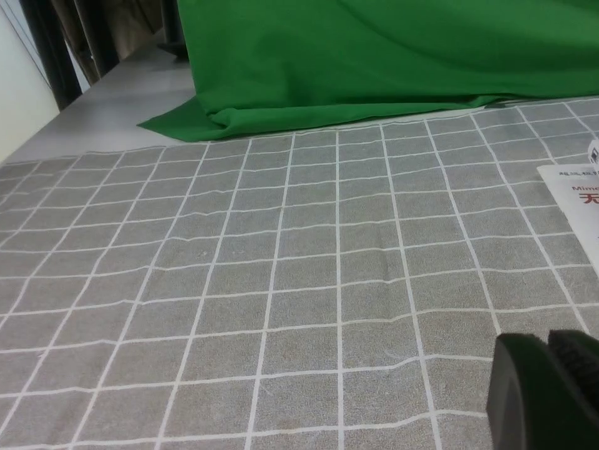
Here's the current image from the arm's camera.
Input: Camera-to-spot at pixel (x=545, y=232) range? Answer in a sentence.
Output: The distance from the camera to the spot at pixel (x=545, y=232) is 0.381m.
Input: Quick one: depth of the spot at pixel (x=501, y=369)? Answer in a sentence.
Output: The estimated depth of the spot at pixel (x=501, y=369) from the camera is 0.108m.
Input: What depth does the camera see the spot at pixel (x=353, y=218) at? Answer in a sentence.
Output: Measured from the camera, the spot at pixel (x=353, y=218) is 0.439m away.
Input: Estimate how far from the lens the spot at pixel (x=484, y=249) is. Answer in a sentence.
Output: The spot at pixel (x=484, y=249) has a depth from the camera of 0.378m.
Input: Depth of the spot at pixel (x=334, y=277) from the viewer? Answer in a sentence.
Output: Along the camera's viewing axis, the spot at pixel (x=334, y=277) is 0.381m out.
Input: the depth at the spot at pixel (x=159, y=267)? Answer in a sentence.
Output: The spot at pixel (x=159, y=267) is at a depth of 0.428m.
